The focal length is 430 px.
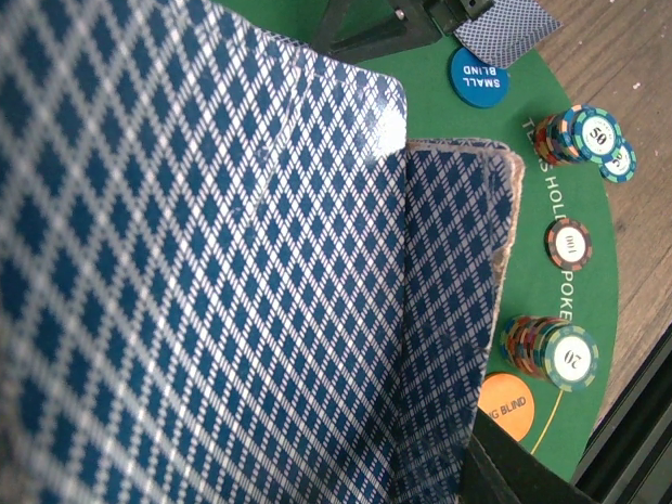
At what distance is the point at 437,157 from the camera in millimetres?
64

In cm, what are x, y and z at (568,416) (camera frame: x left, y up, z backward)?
(-16.9, -12.0, -30.2)

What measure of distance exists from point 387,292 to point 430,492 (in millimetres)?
35

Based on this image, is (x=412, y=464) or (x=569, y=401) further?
(x=569, y=401)

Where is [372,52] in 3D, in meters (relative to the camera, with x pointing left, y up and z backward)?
(-0.022, 0.121, -0.256)

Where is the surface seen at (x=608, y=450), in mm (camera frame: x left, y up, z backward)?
(-214, -156, -325)

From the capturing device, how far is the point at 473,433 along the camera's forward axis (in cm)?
6.7

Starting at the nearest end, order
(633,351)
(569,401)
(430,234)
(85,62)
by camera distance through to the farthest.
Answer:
1. (85,62)
2. (430,234)
3. (569,401)
4. (633,351)

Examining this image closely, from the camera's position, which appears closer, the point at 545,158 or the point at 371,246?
the point at 371,246

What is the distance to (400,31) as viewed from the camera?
0.249 meters

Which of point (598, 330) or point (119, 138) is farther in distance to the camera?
point (598, 330)

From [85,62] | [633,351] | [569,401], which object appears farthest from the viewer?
[633,351]

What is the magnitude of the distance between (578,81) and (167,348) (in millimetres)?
397

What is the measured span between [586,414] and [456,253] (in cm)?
31.9

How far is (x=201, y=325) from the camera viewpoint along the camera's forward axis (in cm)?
5.1

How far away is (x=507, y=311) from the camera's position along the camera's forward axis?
301 millimetres

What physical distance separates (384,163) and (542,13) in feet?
1.178

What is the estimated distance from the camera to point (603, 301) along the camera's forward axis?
0.321 meters

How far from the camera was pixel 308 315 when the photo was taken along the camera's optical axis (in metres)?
0.061

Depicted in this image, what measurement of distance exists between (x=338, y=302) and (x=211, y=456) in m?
0.027

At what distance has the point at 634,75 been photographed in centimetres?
35.8

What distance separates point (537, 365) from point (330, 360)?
237 millimetres

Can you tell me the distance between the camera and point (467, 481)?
0.064 metres
